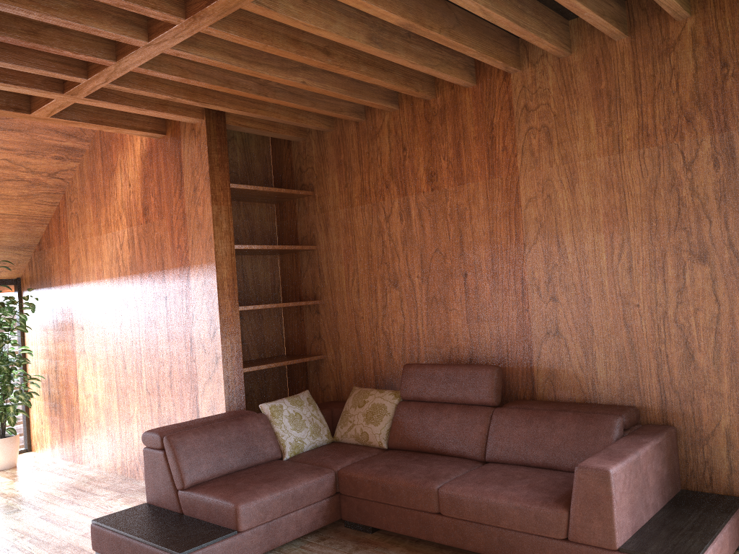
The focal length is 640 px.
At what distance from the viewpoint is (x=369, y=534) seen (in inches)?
124

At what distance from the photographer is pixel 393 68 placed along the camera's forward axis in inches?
136

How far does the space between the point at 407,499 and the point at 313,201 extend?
224 cm

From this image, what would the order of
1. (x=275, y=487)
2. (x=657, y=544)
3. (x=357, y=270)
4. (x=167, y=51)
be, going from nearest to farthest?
(x=657, y=544) < (x=167, y=51) < (x=275, y=487) < (x=357, y=270)

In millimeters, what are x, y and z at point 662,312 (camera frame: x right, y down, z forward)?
(1302, 148, 2952)

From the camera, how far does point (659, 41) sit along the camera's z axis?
2.92 metres

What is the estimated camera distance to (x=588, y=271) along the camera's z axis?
10.4 feet

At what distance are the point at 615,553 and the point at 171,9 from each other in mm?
2623

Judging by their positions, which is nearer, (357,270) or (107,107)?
(107,107)

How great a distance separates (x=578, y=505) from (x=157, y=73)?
2638 mm

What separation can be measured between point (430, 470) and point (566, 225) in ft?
4.57

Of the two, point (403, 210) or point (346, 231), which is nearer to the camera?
point (403, 210)

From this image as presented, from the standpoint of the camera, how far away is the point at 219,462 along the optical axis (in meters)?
3.24

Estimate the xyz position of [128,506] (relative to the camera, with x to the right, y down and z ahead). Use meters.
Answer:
(-1.52, 1.37, 3.88)

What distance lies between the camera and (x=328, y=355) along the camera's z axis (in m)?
4.41

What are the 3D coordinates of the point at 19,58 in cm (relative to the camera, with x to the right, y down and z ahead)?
(-159, -98, 282)

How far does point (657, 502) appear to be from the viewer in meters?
2.66

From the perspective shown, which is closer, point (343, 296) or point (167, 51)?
point (167, 51)

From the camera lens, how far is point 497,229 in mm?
3504

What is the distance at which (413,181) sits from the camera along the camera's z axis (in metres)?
3.87

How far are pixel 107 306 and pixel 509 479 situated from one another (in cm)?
326

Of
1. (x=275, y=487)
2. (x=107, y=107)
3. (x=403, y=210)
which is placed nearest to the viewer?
(x=275, y=487)

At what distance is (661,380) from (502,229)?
1.11 m
